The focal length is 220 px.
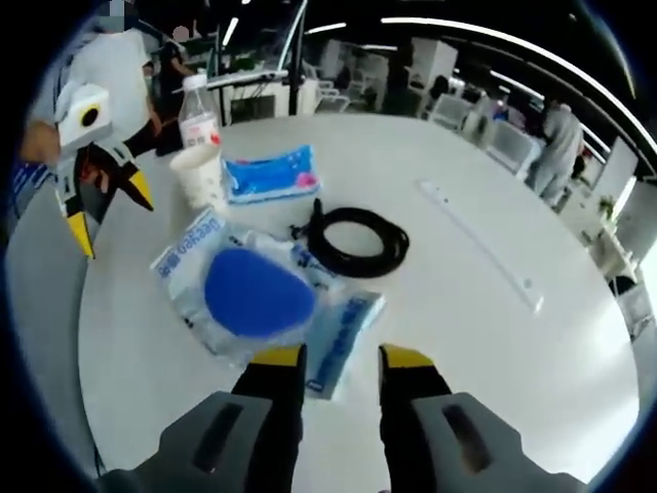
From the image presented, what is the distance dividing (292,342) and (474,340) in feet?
0.58

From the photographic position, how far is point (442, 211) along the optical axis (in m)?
0.31

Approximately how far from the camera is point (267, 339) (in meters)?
0.15

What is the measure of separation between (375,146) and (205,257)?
0.41m

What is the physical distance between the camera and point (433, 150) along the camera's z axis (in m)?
0.51

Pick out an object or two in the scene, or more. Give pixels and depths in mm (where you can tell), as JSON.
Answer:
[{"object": "cup", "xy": [198, 175], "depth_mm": 181}, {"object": "tissue pack", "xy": [269, 173], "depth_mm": 284}, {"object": "cable", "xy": [357, 241]}, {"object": "strip", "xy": [477, 241], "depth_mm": 277}, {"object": "bottle", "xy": [198, 113], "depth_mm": 187}]

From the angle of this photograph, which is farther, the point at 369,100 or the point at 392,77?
the point at 369,100

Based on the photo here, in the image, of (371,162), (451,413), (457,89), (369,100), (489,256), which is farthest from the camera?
(369,100)

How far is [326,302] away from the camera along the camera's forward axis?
181 millimetres

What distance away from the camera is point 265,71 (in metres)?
0.41

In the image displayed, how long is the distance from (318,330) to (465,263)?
200 millimetres

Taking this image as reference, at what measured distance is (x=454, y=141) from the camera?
25.81 inches

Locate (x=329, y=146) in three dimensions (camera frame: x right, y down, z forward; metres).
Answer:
(-0.022, -0.215, 0.415)

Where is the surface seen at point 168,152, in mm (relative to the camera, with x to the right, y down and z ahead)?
(-407, -233, 359)

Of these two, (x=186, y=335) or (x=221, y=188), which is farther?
(x=221, y=188)

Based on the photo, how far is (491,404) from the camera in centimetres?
12.9

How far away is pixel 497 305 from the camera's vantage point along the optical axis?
207 millimetres

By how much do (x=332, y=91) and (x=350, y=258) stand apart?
243.4cm
